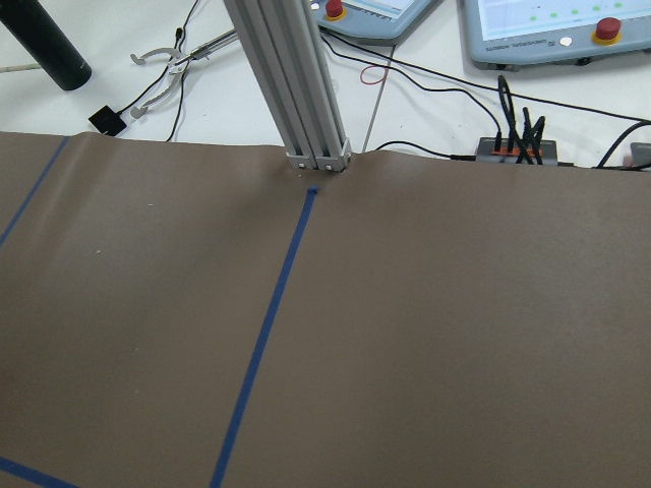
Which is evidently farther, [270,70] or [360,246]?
[360,246]

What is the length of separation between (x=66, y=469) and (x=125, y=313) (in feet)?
0.504

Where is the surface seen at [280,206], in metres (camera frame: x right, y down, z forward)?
(-0.051, -0.040, 0.526)

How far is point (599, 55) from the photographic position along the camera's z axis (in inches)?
24.89

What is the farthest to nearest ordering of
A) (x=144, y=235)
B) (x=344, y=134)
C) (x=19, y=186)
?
(x=19, y=186) → (x=144, y=235) → (x=344, y=134)

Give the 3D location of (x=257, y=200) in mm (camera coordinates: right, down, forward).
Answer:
(-78, -48, 537)

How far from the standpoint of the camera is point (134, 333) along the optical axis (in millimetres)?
489

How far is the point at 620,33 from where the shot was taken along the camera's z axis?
62.7 cm

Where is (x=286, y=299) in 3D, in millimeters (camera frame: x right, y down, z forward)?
(-39, 57, 469)

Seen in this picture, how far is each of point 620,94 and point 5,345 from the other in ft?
2.684

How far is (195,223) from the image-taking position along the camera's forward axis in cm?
54.3

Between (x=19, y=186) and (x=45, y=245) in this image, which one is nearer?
(x=45, y=245)

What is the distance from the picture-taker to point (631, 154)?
0.571 meters

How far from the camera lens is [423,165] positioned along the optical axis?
0.509 meters

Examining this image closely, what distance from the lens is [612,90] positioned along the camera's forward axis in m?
0.628

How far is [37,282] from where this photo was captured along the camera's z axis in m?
0.554

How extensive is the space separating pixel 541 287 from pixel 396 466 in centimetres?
19.9

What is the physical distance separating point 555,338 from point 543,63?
0.454m

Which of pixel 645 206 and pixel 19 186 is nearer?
pixel 645 206

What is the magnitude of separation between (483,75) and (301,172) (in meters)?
0.344

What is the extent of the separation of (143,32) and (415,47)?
56.1 cm

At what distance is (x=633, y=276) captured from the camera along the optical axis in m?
0.404

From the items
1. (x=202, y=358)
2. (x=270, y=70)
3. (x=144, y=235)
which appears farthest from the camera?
(x=144, y=235)
